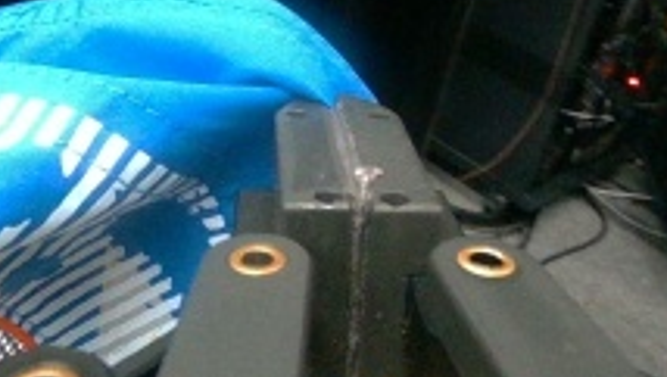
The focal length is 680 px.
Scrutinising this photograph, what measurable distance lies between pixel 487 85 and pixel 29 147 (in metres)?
1.557

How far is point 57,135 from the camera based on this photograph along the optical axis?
4.56 inches

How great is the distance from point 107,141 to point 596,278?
5.875ft

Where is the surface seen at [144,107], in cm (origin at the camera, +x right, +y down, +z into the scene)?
(-3.1, -1.3, 10.7)

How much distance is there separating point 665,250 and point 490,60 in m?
0.768

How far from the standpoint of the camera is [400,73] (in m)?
1.661

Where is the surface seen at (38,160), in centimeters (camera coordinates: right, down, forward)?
(-5.1, -0.5, 11.3)

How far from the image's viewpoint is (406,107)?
5.523 ft

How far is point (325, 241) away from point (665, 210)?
6.335 feet

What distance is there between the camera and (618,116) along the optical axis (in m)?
1.921

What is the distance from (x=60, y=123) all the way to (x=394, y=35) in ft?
5.153

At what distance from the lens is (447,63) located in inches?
61.39

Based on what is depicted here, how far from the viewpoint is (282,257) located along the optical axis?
0.240 feet

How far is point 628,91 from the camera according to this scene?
6.346 ft

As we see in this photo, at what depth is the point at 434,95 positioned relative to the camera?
161.2cm

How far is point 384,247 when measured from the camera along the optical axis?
0.084m

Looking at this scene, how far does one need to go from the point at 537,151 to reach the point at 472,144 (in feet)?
0.491

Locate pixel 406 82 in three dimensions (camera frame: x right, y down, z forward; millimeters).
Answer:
(174, -260, 1656)
